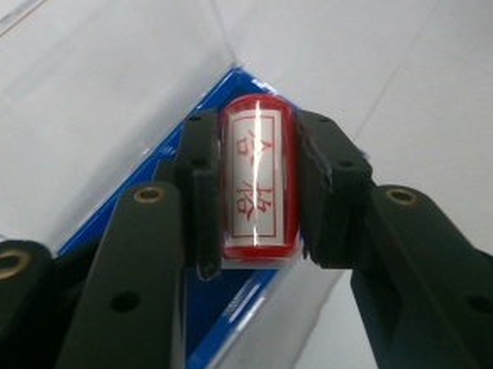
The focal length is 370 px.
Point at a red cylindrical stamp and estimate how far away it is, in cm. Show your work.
Pixel: (256, 117)
Edge pixels: (255, 95), (261, 259)
Size in the image = √((261 − 255)² + (259 − 95)²) = 164 px
Real size ≈ 4.7 cm
Distance from the camera = focal length × real size ÷ size in the image = 370 × 4.7 ÷ 164 = 10.6 cm
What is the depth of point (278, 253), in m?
0.101
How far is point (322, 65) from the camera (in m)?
0.217
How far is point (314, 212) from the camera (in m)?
0.092
